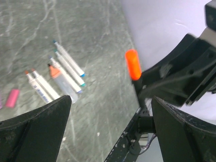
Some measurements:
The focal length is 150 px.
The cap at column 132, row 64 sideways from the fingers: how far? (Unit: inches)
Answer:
right: 1.0 in
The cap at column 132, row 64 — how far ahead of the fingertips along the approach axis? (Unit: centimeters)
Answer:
~5.3 cm
